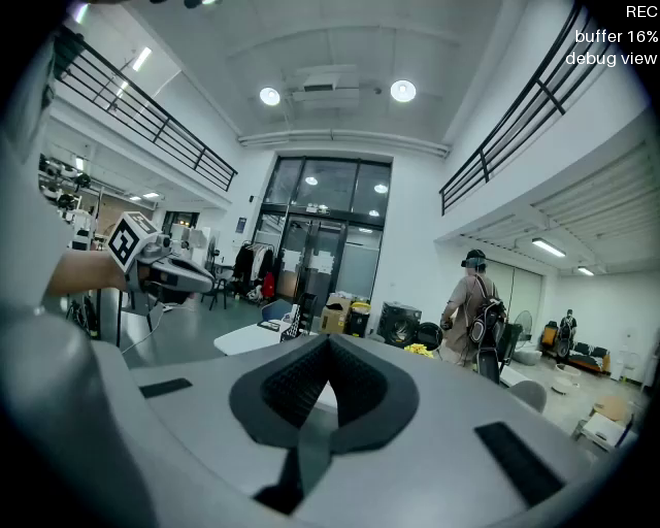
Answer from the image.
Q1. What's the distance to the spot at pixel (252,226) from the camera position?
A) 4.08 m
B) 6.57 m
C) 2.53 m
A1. A

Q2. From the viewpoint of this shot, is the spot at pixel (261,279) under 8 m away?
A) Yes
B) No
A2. A

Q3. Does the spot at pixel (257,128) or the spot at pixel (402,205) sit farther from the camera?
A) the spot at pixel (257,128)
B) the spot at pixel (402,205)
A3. A

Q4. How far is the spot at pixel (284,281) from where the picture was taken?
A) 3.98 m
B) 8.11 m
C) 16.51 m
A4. A

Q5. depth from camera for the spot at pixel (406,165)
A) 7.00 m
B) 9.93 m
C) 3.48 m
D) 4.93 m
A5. C

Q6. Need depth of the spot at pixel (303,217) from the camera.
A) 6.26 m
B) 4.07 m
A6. B

